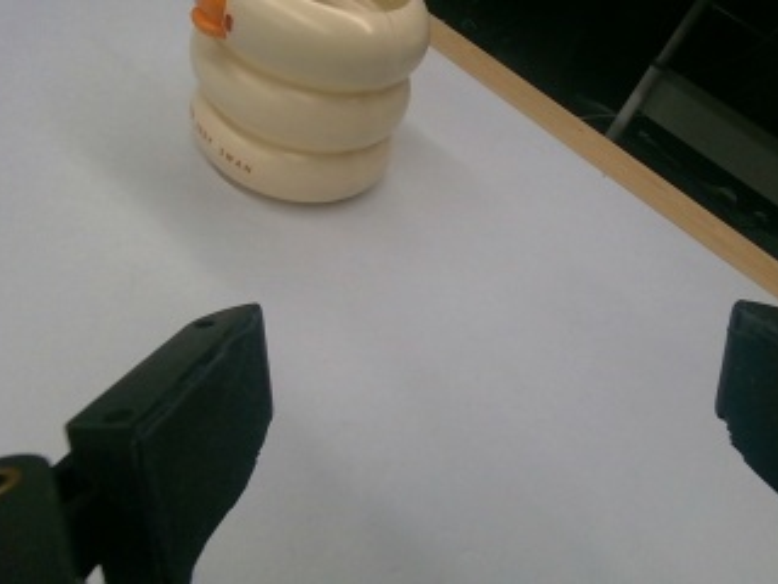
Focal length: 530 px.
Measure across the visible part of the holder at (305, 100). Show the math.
Real size: about 10.2 cm
Edge pixels: (190, 102), (407, 102)
Size in pixels = 407 - 190 = 217 px
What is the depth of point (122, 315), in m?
0.201
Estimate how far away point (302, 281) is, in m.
0.242
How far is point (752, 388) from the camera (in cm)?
8.3
